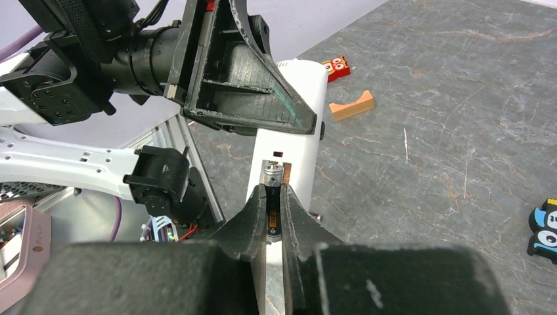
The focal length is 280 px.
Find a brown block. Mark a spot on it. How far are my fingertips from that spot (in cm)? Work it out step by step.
Where the fingertips would meet: at (274, 191), depth ≈ 14.9 cm
Brown block: at (345, 111), depth ≈ 51.1 cm
Ahead = object depth − fingertip depth = 51.1 − 14.9 = 36.2 cm
Right of the fingertips ≈ 12.4 cm
Down from the fingertips ≈ -10.2 cm
Distance = √(ahead² + right² + down²) = √(36.2² + 12.4² + (-10.2)²) = 39.6 cm
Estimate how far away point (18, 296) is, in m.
0.520
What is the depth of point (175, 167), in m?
0.410
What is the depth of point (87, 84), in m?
0.243
